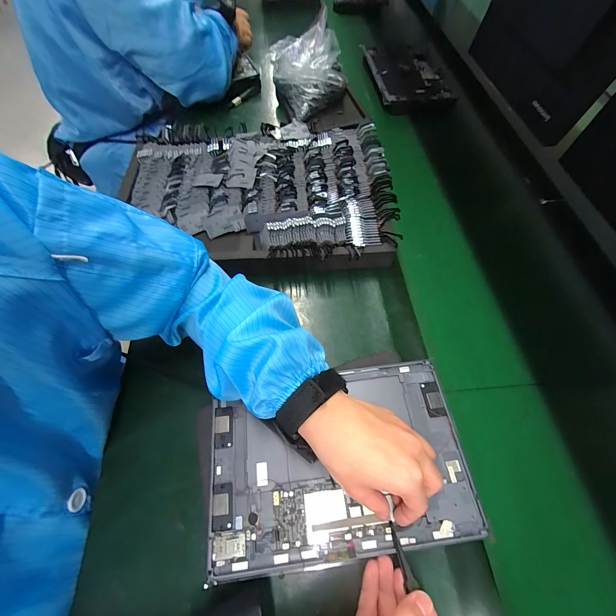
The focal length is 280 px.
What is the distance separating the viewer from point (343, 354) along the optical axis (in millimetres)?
372

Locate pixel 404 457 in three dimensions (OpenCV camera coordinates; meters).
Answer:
(0.075, 0.115, 0.217)

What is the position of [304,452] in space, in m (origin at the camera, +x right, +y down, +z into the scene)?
(-0.004, 0.134, 0.261)

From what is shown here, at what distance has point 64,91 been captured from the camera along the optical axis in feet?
1.929

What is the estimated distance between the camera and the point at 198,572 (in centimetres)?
26.8

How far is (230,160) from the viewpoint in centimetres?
47.6

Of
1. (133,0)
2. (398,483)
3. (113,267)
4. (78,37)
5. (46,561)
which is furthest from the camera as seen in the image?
(78,37)

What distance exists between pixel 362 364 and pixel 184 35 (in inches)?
26.56

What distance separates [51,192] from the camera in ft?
0.669

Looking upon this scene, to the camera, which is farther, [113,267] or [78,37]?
[78,37]

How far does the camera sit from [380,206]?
430mm

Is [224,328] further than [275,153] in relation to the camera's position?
No

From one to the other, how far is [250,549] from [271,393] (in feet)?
0.505

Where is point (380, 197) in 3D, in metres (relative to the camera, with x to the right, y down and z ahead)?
(0.113, -0.172, 0.438)

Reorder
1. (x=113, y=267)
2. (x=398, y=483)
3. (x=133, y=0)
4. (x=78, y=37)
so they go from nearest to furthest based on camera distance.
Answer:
(x=398, y=483) < (x=113, y=267) < (x=133, y=0) < (x=78, y=37)

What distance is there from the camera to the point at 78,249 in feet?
0.689

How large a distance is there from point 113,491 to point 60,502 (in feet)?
0.195

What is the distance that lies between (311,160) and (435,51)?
60.5cm

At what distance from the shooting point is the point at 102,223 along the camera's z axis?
0.228 metres

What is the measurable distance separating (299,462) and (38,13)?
2.800 feet

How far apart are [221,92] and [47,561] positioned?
0.791 m

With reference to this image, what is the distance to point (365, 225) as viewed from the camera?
41.3cm

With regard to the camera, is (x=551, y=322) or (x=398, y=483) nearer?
(x=398, y=483)
